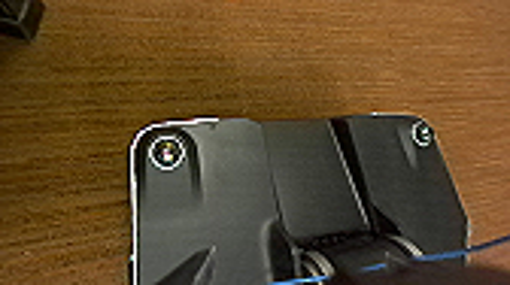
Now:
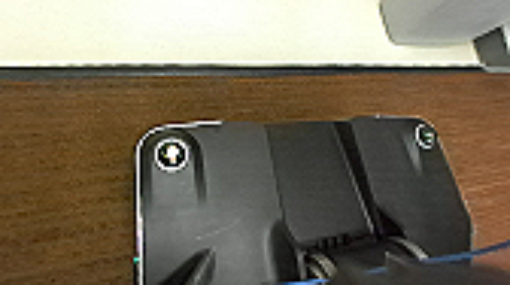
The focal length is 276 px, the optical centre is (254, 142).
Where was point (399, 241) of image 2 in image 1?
[393, 237]
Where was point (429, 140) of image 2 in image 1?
[426, 138]
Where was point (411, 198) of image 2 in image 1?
[407, 196]
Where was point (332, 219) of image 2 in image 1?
[328, 218]
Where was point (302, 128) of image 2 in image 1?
[299, 126]
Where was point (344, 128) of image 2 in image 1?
[341, 126]
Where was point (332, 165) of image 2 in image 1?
[329, 163]
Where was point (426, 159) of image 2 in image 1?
[423, 156]
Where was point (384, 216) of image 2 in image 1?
[380, 215]
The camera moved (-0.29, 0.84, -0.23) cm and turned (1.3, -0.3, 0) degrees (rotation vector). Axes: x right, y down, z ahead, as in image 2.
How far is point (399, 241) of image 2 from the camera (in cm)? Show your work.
In image 1: (393, 237)
Lens distortion: small
Corrected for the turn = (393, 237) rotated by (-1.3, 0.3, 0) degrees = (396, 244)
Parallax in x = 396 - 399 = -3 px, too small to triangulate
Depth ≈ 49.8 cm
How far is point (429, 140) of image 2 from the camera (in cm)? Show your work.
In image 1: (426, 138)
Lens distortion: small
Corrected for the turn = (426, 138) rotated by (-1.3, 0.3, 0) degrees = (428, 144)
Parallax in y = 144 - 140 = 4 px, too small to triangulate
Depth ≈ 61.1 cm
